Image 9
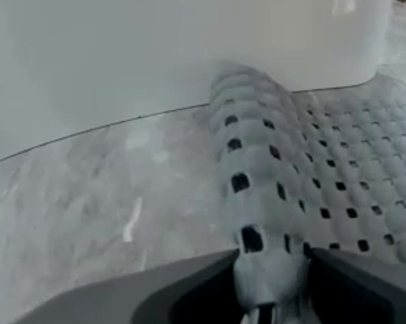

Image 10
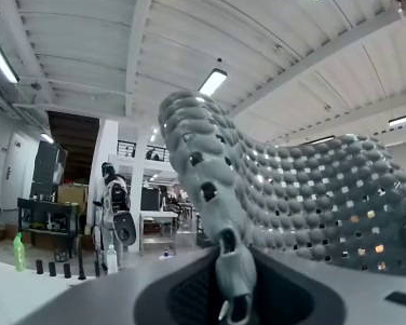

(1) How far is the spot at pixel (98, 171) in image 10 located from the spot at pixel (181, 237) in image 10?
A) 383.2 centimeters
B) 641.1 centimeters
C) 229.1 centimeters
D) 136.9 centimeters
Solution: C
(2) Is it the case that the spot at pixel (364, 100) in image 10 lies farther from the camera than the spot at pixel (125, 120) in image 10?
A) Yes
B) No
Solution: B
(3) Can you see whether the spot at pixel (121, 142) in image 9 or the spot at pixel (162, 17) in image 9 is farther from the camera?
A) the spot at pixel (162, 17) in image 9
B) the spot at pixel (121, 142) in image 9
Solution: B
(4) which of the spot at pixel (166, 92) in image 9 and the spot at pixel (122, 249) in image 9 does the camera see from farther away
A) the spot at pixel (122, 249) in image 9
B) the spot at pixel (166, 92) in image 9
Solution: B
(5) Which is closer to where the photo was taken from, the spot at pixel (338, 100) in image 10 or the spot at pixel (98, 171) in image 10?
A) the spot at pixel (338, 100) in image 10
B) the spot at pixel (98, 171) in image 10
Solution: A
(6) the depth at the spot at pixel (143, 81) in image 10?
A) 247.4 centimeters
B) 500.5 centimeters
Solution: A
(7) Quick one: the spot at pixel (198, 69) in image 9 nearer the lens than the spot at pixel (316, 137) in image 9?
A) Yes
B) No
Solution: B
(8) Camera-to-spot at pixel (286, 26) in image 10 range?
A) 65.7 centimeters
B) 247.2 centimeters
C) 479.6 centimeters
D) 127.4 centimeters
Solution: D
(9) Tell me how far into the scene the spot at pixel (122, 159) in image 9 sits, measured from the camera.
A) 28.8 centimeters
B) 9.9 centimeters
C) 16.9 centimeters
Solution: A
